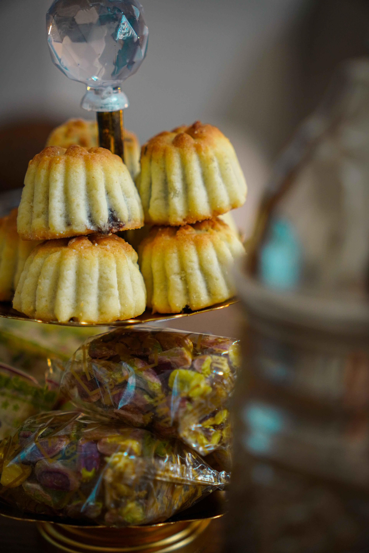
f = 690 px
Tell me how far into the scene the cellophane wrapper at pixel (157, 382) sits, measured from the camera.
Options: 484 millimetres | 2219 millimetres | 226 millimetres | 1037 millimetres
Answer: 226 millimetres
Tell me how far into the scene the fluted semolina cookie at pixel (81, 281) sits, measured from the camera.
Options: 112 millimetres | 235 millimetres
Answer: 235 millimetres
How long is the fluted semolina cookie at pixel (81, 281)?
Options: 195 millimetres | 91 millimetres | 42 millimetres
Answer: 42 millimetres
